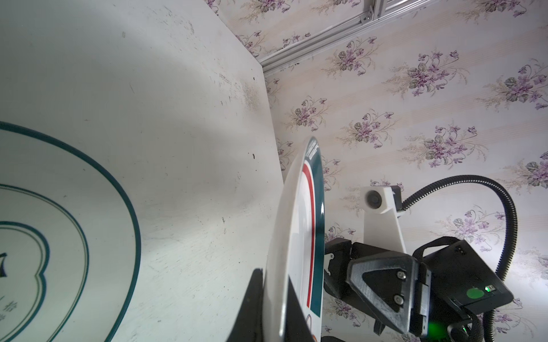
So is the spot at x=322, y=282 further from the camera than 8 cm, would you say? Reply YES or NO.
YES.
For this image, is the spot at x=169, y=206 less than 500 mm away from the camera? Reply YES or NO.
YES.
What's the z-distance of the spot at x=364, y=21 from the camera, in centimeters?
61 cm.
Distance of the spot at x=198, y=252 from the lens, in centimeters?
27 cm.
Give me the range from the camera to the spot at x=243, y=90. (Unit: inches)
20 in.
